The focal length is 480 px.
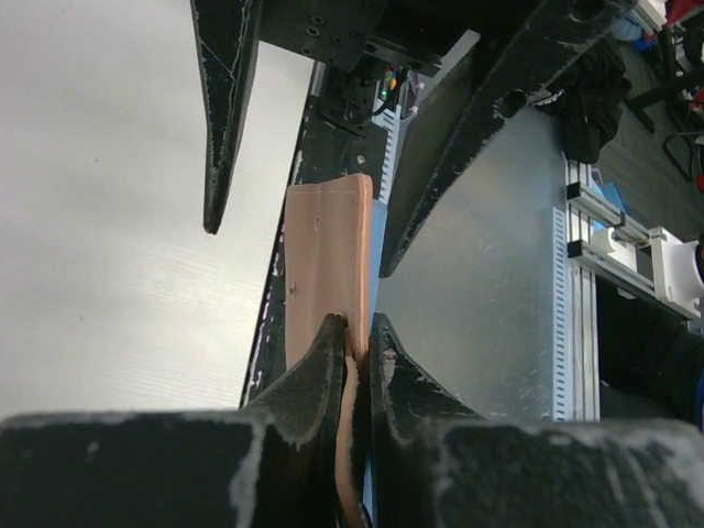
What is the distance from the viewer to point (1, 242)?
0.358 meters

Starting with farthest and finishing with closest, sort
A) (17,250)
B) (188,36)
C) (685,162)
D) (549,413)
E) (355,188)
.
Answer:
1. (685,162)
2. (549,413)
3. (188,36)
4. (17,250)
5. (355,188)

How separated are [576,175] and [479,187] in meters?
0.294

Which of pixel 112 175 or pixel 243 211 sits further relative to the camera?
pixel 243 211

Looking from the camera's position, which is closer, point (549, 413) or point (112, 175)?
point (112, 175)

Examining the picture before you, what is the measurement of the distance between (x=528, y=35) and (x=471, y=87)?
0.073 feet

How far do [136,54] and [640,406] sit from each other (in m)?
0.975

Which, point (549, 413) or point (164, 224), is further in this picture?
point (549, 413)

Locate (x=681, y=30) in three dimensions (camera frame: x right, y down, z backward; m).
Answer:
(2.713, -1.925, -3.807)

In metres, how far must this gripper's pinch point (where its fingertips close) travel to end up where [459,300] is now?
0.492

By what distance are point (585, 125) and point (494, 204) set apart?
0.973ft

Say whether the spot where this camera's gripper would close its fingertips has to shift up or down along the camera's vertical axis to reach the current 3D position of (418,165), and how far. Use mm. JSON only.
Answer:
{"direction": "up", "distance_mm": 55}

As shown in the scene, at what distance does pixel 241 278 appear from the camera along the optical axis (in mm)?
459

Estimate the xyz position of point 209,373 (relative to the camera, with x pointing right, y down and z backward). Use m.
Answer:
(-0.125, 0.097, -0.422)

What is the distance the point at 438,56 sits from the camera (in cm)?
18.9

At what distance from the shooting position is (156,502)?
0.031 meters

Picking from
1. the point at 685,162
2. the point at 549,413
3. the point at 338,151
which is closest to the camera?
the point at 338,151

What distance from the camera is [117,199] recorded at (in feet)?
1.346

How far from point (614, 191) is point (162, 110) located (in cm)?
255.5

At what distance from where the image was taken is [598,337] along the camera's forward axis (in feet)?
2.706

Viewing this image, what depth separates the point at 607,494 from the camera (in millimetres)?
31

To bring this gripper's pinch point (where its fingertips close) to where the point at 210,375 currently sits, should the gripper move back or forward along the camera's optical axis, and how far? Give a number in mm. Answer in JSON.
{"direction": "forward", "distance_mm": 274}

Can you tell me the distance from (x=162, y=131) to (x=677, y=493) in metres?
0.481

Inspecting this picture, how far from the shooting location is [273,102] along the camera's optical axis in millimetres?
525

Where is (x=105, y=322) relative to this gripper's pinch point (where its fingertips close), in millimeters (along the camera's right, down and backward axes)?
(-200, 28, -236)

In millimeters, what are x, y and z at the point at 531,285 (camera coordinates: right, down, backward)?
(274, 33, -715)

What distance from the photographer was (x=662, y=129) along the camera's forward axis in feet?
11.769
